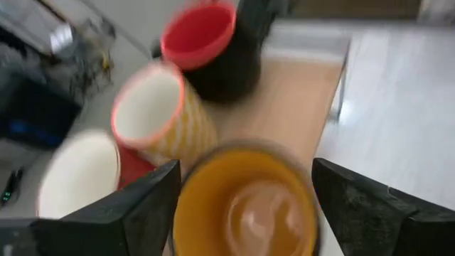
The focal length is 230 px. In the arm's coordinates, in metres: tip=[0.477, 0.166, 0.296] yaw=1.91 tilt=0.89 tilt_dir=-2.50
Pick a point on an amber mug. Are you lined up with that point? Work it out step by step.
Amber mug: pixel (244, 209)
Where the gripper would land if it went straight down: (290, 212)
Offset right in the picture ≈ -0.047 m
Offset up in the picture ≈ 0.006 m
Picture right, in the arm's axes = (cos(yaw), sin(yaw)) = (cos(1.91), sin(1.91)) = (-0.333, 0.943)
Picture up, in the arm's axes = (-sin(yaw), cos(yaw)) = (-0.943, -0.333)
Move = offset right * picture right + offset up * picture up = -0.047 * (-0.333, 0.943) + 0.006 * (-0.943, -0.333) = (0.010, -0.046) m
Goal = tip + move = (0.477, 0.166) + (0.010, -0.046) = (0.487, 0.120) m
Length of the move = sqrt(0.010^2 + (-0.046)^2) = 0.047 m
Lined up (within 0.02 m)? 0.047 >= 0.02, so no
